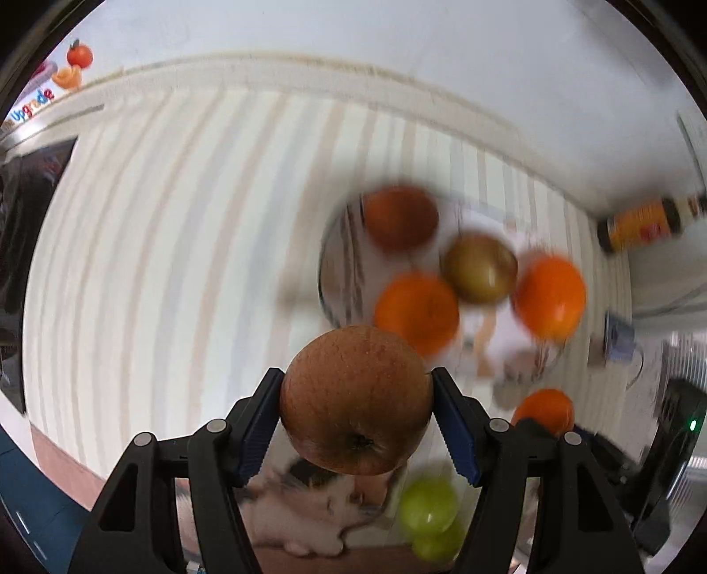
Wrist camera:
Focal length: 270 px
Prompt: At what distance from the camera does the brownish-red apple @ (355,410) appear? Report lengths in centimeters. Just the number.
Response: 8.0

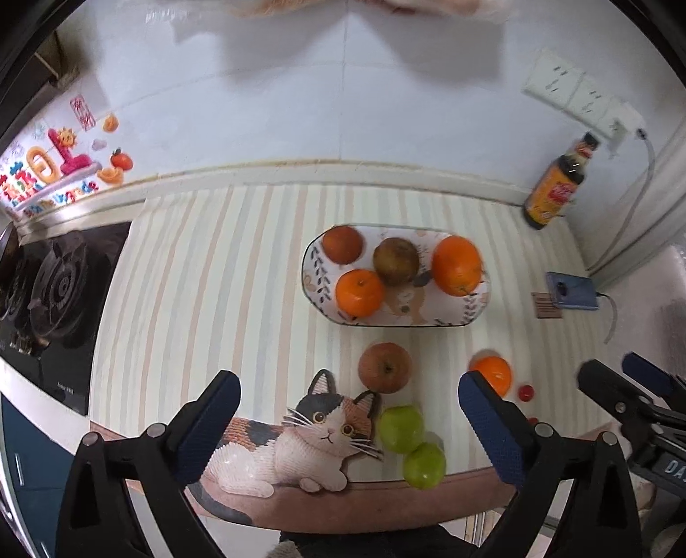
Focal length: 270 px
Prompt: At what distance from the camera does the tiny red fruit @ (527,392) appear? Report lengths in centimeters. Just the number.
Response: 30.7

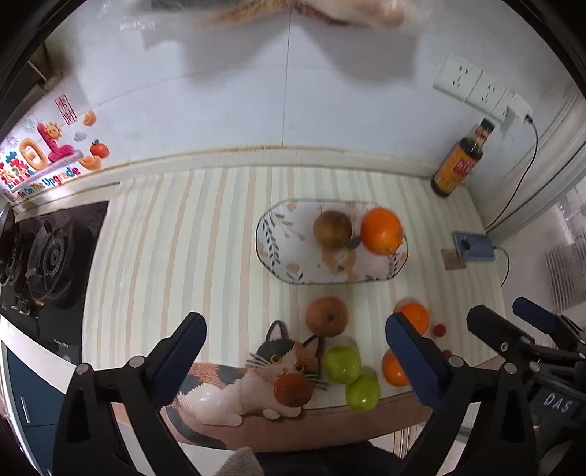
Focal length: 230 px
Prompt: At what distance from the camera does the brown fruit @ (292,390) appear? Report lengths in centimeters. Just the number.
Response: 26.5

